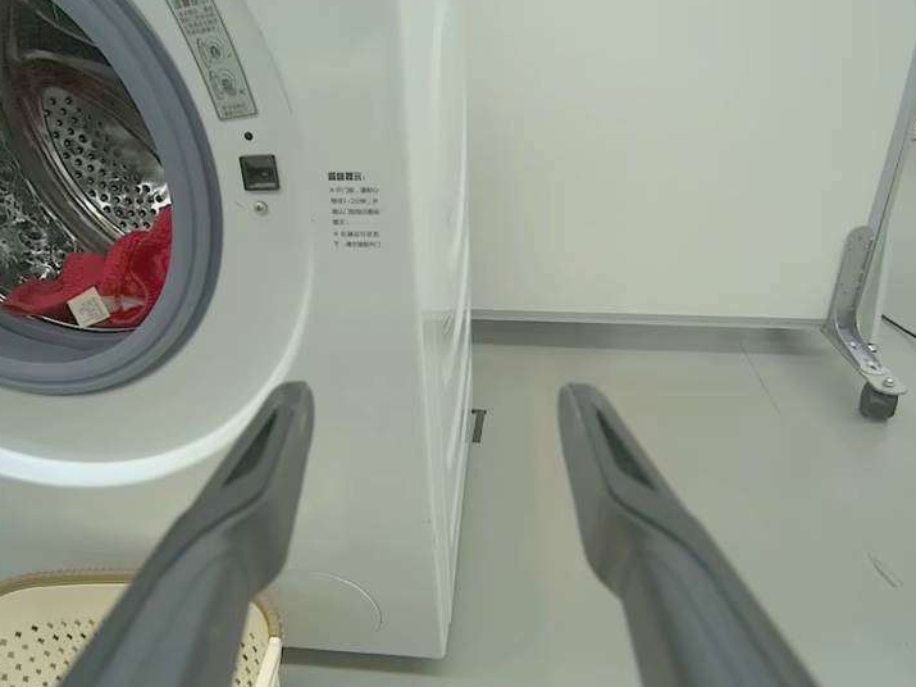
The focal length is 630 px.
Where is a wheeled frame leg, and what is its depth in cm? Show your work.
Position in the image: (880, 391)
Opposite edges: (843, 251), (875, 418)
Size in pixels = √((875 − 843)² + (418 − 251)²) = 170 px
Actual size ≈ 24.1 cm
Distance from the camera = focal length × actual size ÷ size in pixels = 630 × 24.1 ÷ 170 = 89.3 cm
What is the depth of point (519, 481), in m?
0.78
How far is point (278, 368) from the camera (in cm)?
42.3
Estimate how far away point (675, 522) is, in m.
0.08
